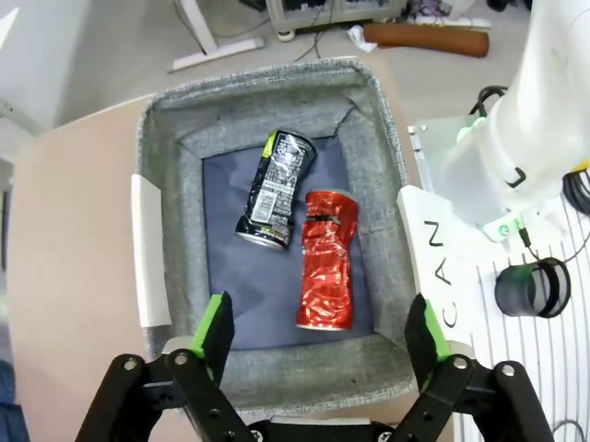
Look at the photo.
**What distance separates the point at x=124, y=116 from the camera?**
40.1 cm

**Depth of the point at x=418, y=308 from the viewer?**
13.7 cm

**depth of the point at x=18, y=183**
37.7 cm

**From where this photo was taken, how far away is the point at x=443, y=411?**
7.5 cm

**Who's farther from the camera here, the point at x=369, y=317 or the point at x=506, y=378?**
the point at x=369, y=317

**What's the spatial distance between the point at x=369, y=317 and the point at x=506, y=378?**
22.7 cm

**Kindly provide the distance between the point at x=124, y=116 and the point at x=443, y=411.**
46.5 cm

